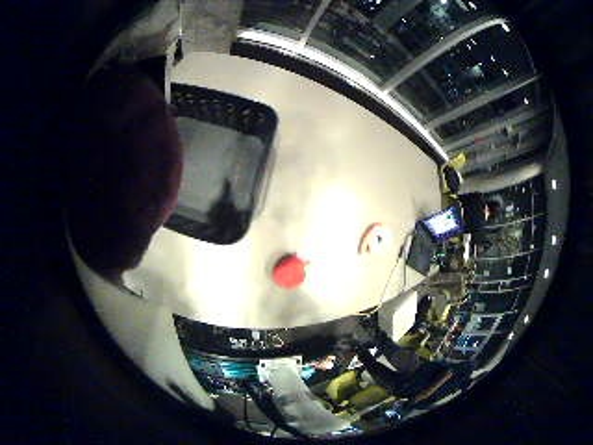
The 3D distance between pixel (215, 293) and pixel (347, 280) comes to 412 millimeters.
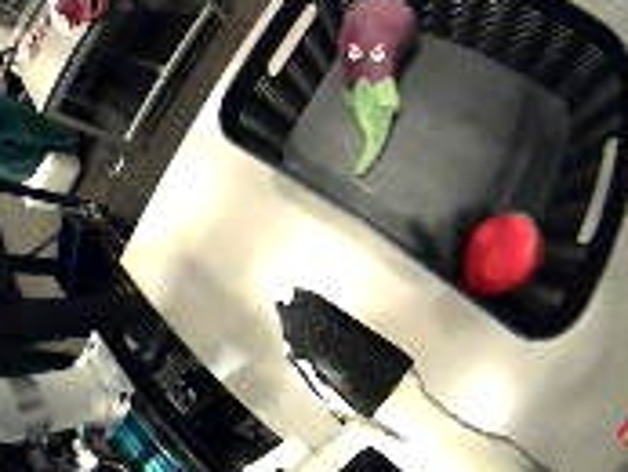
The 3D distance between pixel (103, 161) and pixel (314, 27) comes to 1789 millimeters.
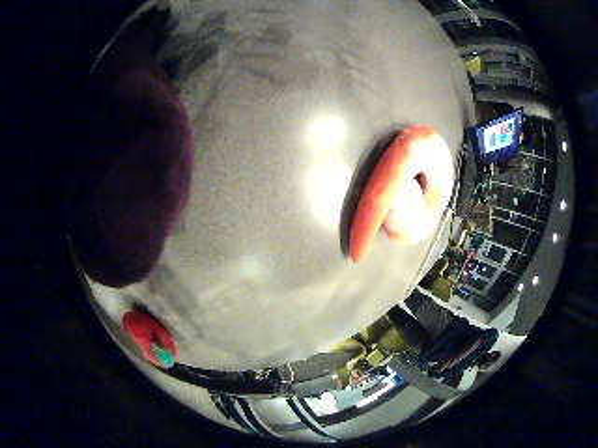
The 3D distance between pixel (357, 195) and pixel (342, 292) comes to 112 millimeters.
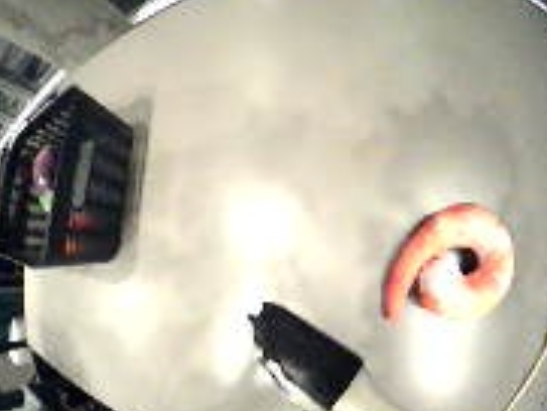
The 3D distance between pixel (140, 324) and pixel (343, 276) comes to 300 millimeters.
